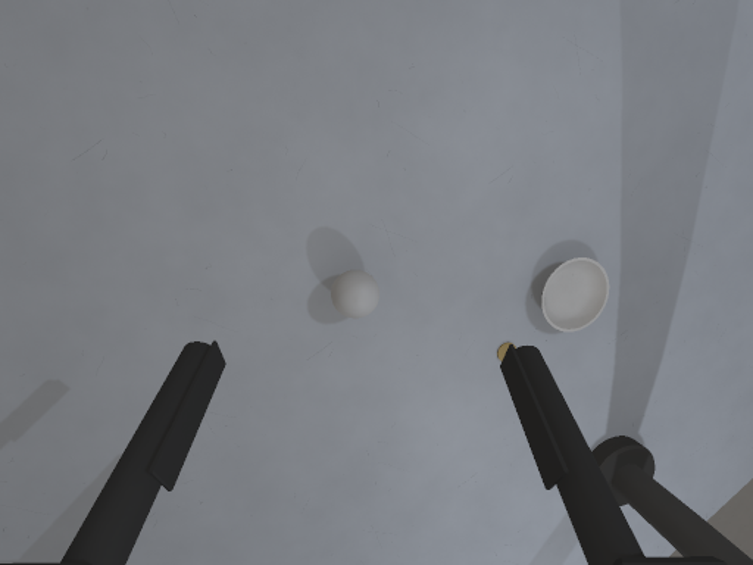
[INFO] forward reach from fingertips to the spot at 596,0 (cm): 31
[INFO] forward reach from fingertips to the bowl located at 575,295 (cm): 19
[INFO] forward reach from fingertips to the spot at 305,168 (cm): 21
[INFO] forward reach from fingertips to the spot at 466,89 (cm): 26
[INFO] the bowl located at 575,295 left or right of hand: right
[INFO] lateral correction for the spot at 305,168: left
